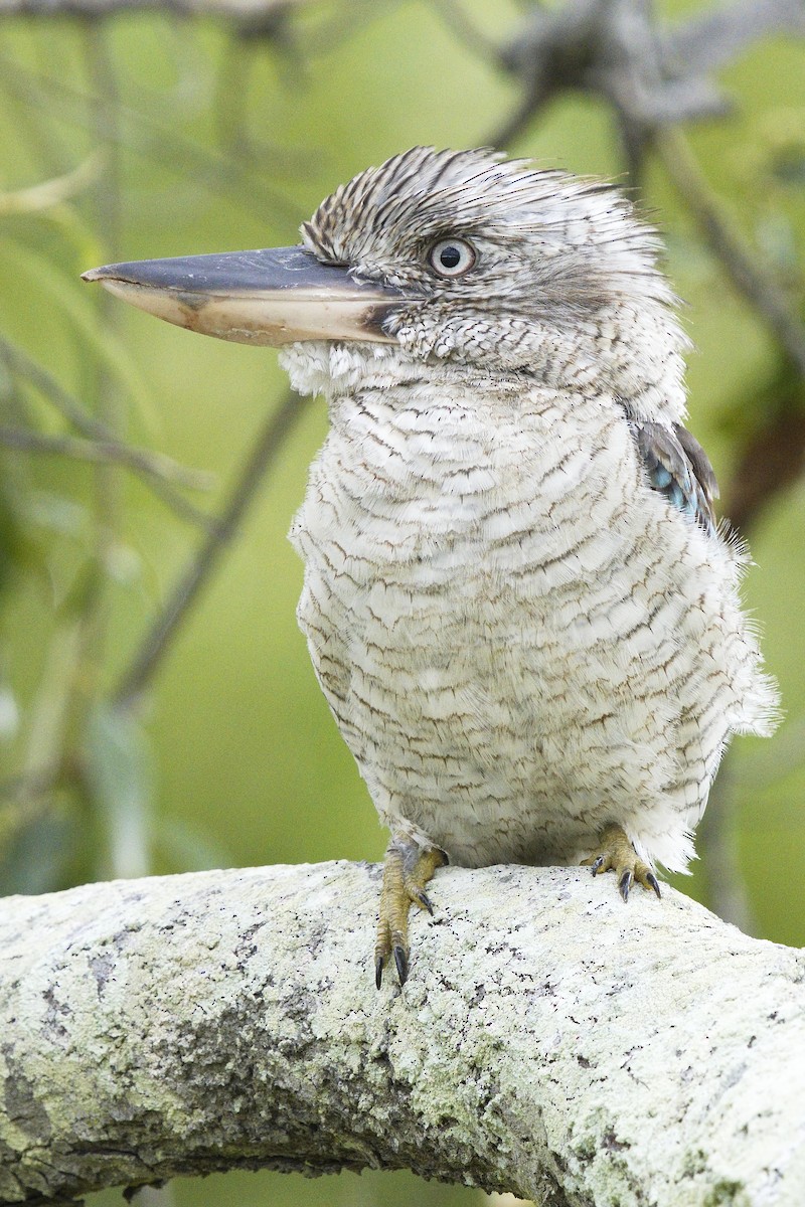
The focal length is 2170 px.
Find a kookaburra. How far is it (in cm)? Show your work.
Location: (496, 515)
Opposite edges: (393, 159), (623, 895)
Apparent size = √((623 − 393)² + (895 − 159)²) = 771 px
True size ≈ 20.5 cm
Depth = focal length × true size ÷ apparent size = 2170 × 20.5 ÷ 771 = 57.7 cm
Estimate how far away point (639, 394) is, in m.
0.590
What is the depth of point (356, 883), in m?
0.566
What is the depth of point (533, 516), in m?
0.549
